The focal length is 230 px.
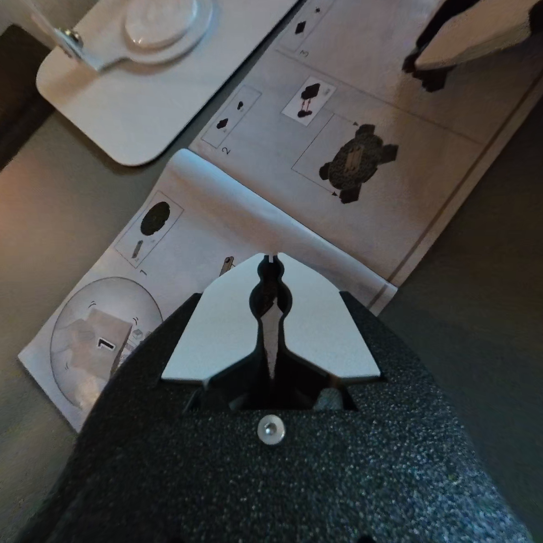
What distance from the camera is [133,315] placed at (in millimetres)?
155

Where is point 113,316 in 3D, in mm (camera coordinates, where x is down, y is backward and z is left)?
(31, -157, 109)

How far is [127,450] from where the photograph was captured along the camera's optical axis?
0.047 metres

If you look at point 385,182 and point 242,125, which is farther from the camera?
point 242,125

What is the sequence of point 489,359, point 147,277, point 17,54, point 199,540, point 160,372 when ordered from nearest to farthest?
1. point 199,540
2. point 160,372
3. point 489,359
4. point 147,277
5. point 17,54

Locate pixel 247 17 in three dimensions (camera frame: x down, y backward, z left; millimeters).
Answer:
(-200, -180, 19)

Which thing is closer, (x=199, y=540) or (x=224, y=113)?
(x=199, y=540)

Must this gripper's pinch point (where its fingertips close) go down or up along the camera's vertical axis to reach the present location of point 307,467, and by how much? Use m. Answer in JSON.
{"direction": "down", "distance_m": 0.047}

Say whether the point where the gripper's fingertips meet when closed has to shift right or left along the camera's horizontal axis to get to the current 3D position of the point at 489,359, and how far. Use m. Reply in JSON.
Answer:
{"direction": "right", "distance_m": 0.113}

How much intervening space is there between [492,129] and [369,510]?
0.649 feet

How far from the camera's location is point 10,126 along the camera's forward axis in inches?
8.11

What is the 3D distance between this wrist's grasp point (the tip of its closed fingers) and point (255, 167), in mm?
66

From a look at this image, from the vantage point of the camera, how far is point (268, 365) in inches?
5.30

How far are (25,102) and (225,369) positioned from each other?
1.031 ft

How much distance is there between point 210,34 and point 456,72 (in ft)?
0.600

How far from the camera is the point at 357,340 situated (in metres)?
0.074

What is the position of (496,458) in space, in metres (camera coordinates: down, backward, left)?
(0.091, -0.111, -0.109)

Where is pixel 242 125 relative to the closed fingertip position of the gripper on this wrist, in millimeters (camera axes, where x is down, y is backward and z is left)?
(-97, -22, 21)

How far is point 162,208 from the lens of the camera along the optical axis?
165 millimetres

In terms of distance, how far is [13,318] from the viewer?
6.70 inches

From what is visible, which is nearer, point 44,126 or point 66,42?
point 66,42

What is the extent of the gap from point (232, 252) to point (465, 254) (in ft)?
0.450

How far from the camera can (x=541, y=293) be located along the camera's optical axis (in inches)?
4.69

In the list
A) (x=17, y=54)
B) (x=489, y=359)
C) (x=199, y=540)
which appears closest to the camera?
(x=199, y=540)

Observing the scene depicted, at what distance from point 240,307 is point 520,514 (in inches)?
6.38

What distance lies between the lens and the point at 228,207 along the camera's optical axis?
6.05 inches
